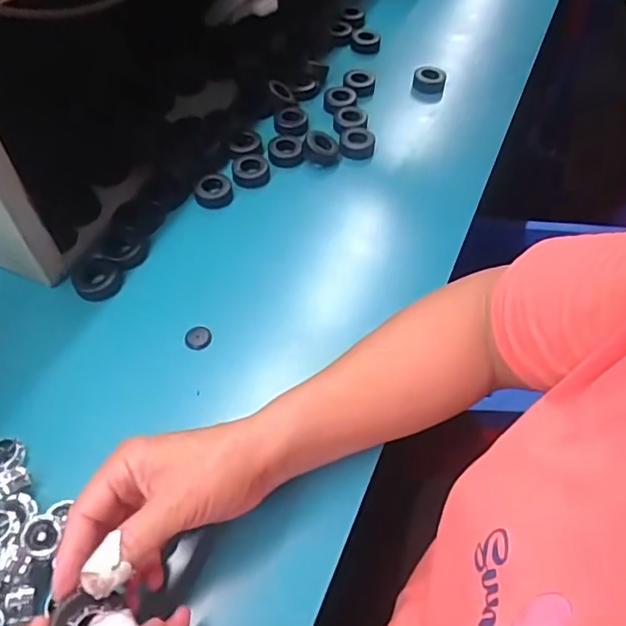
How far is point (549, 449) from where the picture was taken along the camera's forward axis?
0.925ft

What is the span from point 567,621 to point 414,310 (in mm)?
227

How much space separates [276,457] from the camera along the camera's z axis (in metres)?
0.332

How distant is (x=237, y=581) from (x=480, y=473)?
0.566 ft

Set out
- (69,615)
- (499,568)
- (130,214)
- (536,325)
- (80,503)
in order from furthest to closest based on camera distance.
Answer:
(130,214) → (536,325) → (80,503) → (69,615) → (499,568)

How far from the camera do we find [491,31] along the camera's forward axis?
1.206m

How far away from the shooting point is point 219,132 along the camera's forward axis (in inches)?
23.73

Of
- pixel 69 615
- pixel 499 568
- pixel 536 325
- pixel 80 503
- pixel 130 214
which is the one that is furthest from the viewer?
pixel 130 214

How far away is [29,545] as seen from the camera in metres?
0.336

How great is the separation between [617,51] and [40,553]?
1.210m

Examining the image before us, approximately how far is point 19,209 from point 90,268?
0.083 m

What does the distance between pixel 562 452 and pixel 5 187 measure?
41.0 cm

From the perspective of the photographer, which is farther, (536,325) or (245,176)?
(245,176)

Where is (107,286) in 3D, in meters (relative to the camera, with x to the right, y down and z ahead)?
(-0.178, -0.023, 0.481)

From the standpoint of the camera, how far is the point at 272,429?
333 mm

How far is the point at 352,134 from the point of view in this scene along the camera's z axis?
62.2 cm

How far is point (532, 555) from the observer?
0.792ft

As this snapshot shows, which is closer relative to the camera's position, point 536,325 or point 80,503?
point 80,503

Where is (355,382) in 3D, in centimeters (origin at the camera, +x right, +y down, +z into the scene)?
(2.8, 4.4, 35.8)

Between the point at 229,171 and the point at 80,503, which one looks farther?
the point at 229,171

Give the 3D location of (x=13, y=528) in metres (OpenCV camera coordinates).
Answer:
(-0.187, 0.135, 0.348)

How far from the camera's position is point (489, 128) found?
3.997ft

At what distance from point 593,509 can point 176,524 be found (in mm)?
205
